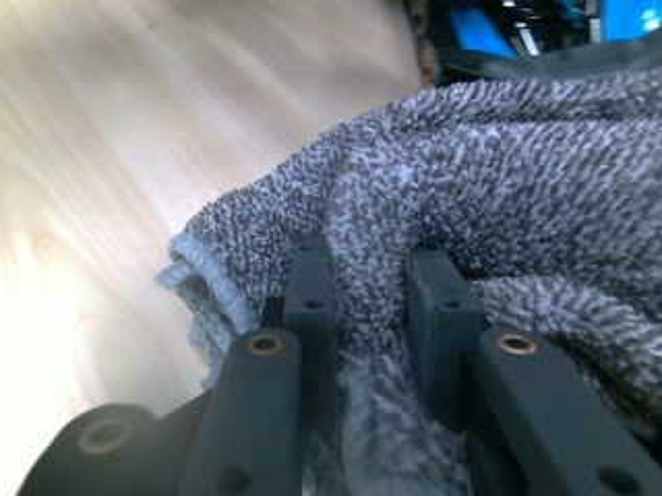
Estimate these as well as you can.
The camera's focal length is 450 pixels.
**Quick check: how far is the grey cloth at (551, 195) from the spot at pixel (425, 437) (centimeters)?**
5.1 cm

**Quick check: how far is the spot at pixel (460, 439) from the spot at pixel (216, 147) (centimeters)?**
12.1 cm

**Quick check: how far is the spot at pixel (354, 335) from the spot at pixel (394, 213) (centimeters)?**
2.5 cm

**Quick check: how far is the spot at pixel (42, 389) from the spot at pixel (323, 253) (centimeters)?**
10.0 cm

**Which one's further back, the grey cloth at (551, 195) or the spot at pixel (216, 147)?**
the spot at pixel (216, 147)

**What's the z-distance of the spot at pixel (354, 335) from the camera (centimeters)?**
8.5 cm

